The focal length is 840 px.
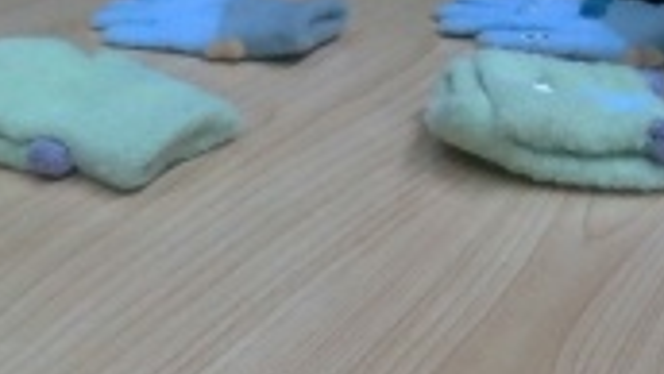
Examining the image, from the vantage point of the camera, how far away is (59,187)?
0.903 feet

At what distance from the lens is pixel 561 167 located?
0.284 metres

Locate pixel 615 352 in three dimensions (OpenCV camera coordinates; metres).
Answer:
(0.068, 0.041, 0.213)

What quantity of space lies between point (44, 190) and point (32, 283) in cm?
5.4

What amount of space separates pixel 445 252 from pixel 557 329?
4.1cm

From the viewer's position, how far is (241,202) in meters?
0.270

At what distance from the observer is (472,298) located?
0.756ft

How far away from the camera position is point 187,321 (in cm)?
21.5

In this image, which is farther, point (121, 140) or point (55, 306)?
point (121, 140)

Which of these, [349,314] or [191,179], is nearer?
[349,314]

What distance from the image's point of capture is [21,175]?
11.10 inches

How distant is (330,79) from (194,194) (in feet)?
0.373

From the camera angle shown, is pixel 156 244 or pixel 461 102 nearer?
pixel 156 244

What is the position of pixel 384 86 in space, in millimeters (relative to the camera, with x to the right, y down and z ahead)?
(21, -42, 362)

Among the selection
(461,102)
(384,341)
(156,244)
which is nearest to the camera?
(384,341)

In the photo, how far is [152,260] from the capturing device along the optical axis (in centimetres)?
23.9

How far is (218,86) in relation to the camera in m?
0.358

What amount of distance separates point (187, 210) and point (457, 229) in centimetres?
8.4

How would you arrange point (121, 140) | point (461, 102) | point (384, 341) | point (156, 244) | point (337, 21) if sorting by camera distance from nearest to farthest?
point (384, 341) → point (156, 244) → point (121, 140) → point (461, 102) → point (337, 21)

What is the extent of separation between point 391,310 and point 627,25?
0.238 meters

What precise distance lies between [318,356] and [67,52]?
0.606ft

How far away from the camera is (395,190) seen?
28.0cm

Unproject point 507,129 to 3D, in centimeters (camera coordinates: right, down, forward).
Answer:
(5.6, -1.9, 28.5)
